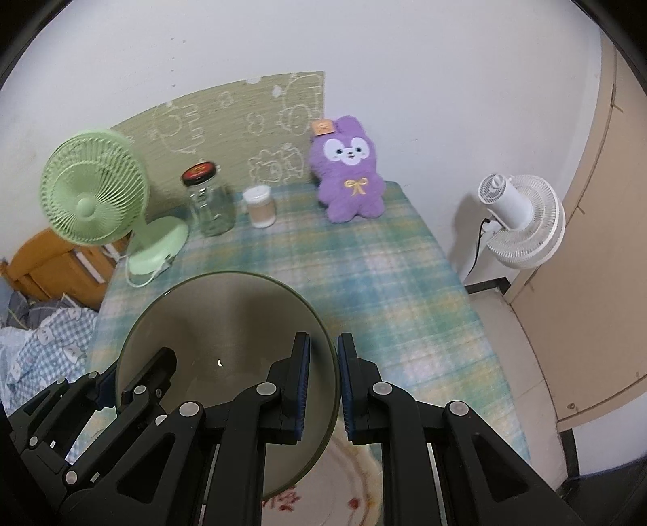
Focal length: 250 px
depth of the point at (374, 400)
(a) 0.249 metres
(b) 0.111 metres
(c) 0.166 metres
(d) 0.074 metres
(d) 0.074 metres

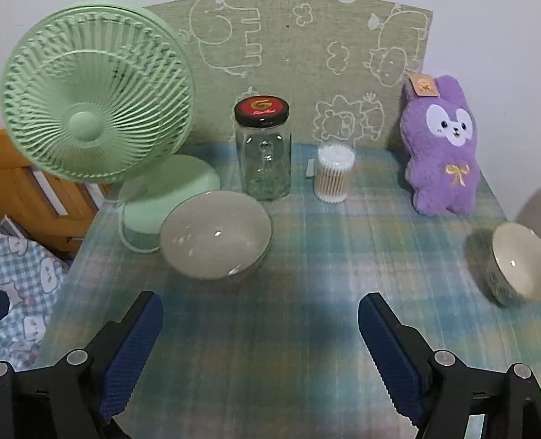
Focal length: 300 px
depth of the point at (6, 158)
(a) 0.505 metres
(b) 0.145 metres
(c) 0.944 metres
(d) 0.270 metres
(a) 0.505 metres

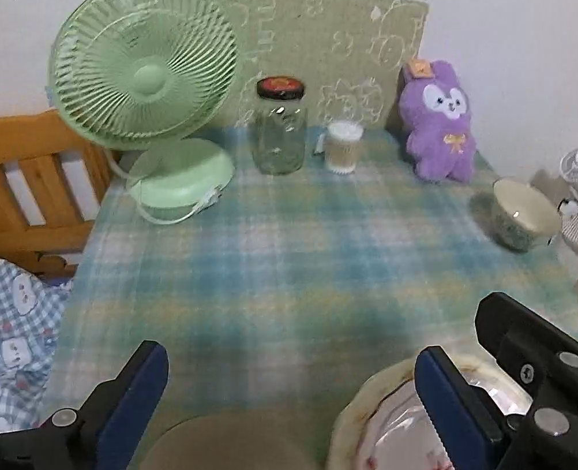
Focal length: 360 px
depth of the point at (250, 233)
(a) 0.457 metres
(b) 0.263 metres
(a) 0.457 metres

